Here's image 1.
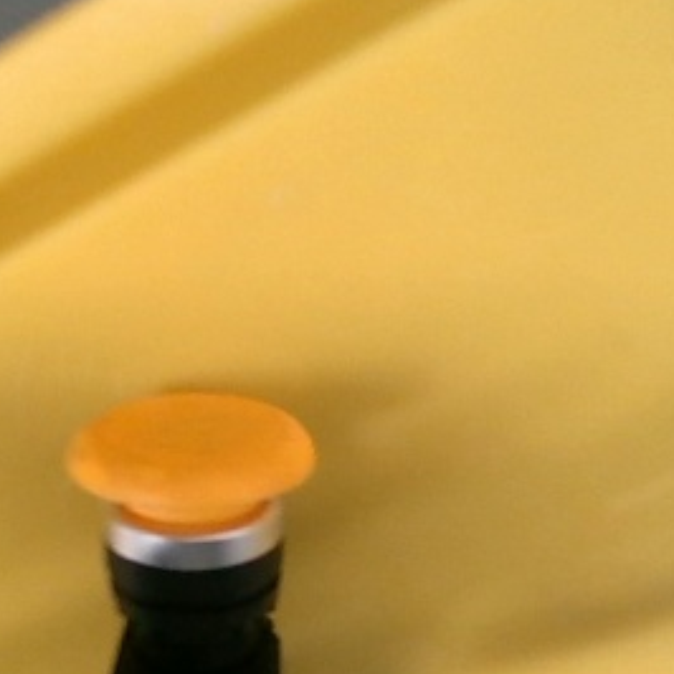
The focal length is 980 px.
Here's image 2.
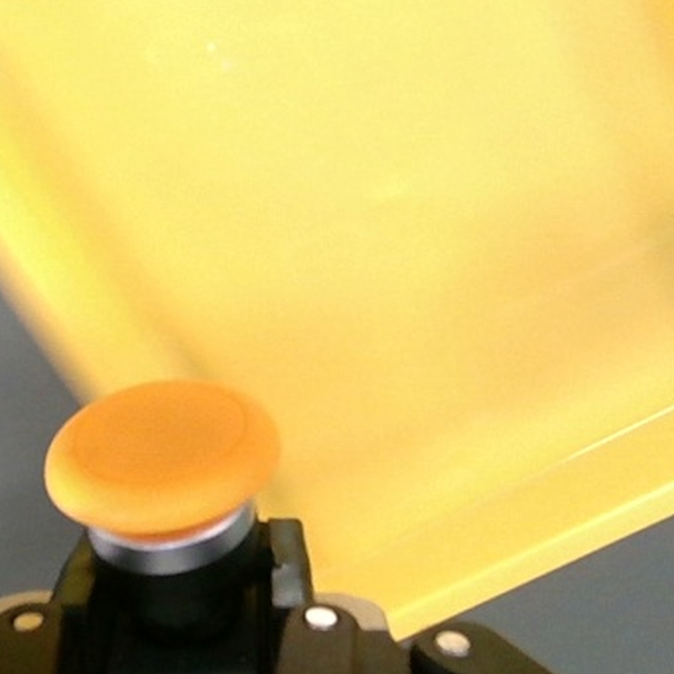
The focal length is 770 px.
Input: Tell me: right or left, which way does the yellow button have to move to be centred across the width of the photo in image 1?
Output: Right.
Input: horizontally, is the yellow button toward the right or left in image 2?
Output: Left.
